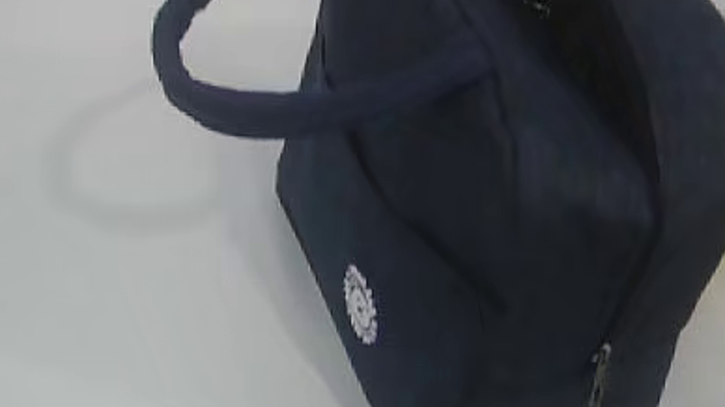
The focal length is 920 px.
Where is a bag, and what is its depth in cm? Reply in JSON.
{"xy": [507, 232], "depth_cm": 29.6}
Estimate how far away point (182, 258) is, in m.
0.476
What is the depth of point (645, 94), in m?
0.303
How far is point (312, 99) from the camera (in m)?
0.301
